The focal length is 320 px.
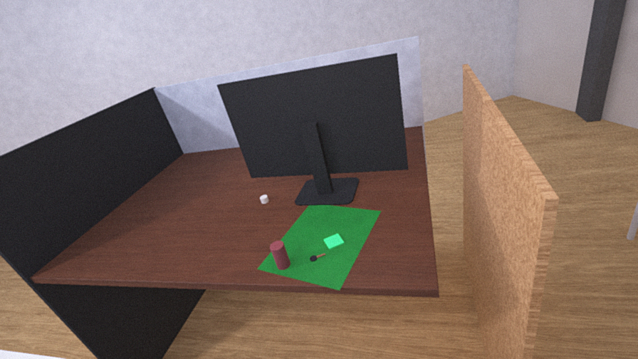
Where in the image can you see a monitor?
(321,125)

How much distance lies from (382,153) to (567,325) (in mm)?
1155

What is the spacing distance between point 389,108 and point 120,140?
50.70 inches

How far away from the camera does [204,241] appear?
110.9 centimetres

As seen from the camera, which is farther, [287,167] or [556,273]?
[556,273]

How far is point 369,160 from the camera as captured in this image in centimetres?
108.4

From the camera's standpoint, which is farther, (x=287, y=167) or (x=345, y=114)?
(x=287, y=167)

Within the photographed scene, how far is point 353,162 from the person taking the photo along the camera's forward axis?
1.105 meters

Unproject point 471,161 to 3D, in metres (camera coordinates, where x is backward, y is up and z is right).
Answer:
(-1.327, 0.074, 0.626)

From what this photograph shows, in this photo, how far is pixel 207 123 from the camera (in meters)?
1.796

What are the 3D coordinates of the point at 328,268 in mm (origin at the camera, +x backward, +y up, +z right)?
(-870, -238, 26)

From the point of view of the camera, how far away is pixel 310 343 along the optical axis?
1.572 metres

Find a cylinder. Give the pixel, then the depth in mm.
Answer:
(280, 255), 875 mm

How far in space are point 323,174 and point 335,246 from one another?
0.291 m

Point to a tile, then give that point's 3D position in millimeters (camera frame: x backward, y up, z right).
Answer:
(333, 241), at (-950, -183, 43)

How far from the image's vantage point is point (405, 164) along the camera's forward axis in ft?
3.463

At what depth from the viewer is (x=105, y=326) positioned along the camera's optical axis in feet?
4.599

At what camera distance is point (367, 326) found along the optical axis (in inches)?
62.36

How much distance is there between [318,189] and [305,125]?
0.807ft

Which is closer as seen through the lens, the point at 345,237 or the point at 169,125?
the point at 345,237
